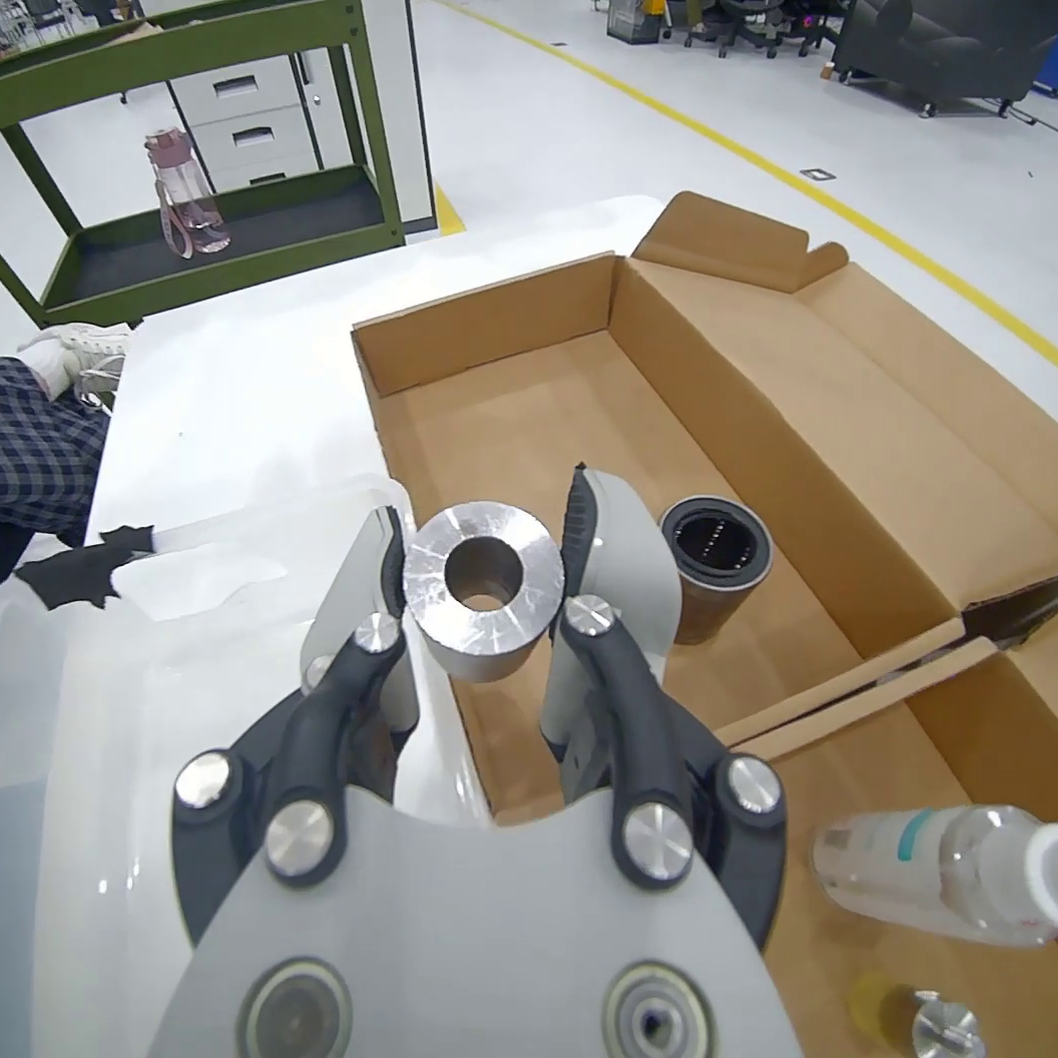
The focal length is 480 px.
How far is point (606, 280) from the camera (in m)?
0.372
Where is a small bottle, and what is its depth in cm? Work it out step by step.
Pixel: (189, 214)
Endpoints: (160, 201), (208, 183)
Span in pixels = √((208 - 160)² + (201 - 183)²) = 51 px
Actual span ≈ 9.8 cm
Depth = focal length × actual span / span in pixels = 480 × 9.8 / 51 = 92.2 cm
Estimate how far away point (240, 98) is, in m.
1.376
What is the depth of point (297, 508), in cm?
21.9
